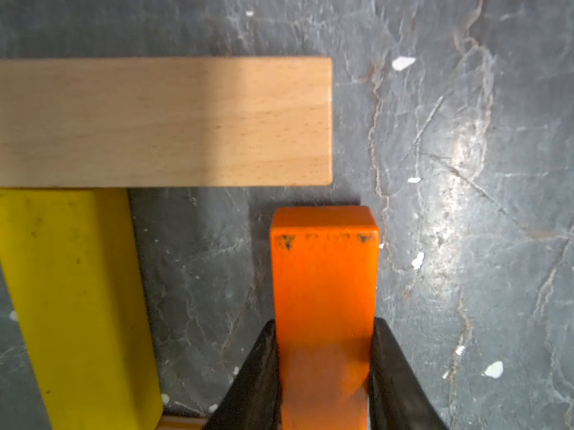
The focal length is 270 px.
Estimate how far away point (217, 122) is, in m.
0.067
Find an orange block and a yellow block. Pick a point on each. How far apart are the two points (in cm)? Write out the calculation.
Orange block: pixel (323, 239), depth ≈ 7.1 cm
Yellow block: pixel (61, 232), depth ≈ 7.3 cm
Gap across the image ≈ 7.0 cm
Depth gap = 7.3 − 7.1 = 0.2 cm
Distance = √(gap across the image² + depth gap²) = √(7.0² + 0.2²) = 7.0 cm
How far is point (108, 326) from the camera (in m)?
0.082
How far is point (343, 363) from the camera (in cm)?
8.2
